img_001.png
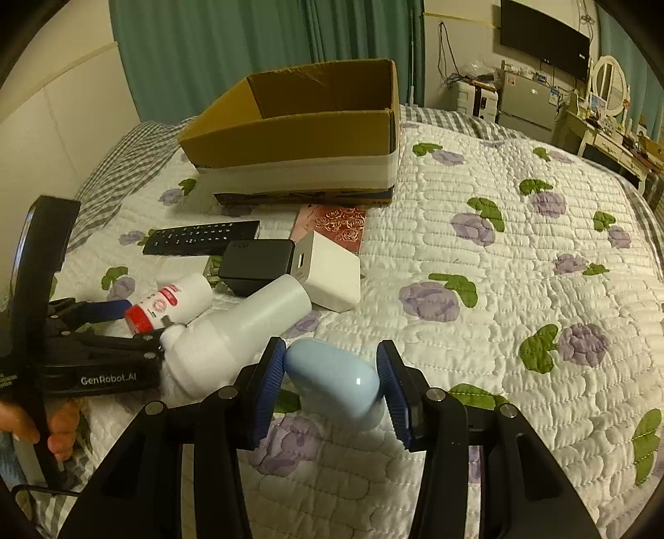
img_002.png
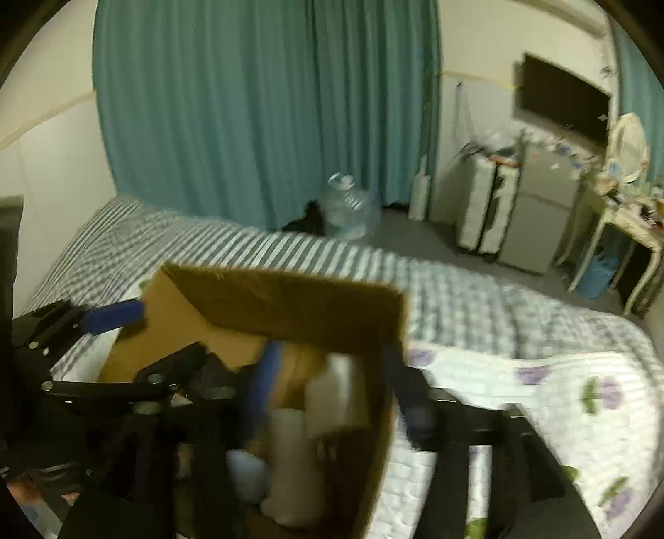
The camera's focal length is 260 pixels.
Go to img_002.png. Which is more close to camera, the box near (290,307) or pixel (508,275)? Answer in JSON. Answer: {"result": "box near (290,307)"}
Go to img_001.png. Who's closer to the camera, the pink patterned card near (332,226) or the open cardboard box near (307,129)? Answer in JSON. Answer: {"result": "open cardboard box"}
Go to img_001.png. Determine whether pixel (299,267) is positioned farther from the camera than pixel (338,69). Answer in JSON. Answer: {"result": false}
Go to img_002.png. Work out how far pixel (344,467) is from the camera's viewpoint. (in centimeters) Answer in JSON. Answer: {"result_cm": 16.2}
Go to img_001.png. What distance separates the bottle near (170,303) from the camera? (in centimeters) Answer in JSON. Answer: {"result_cm": 16.9}
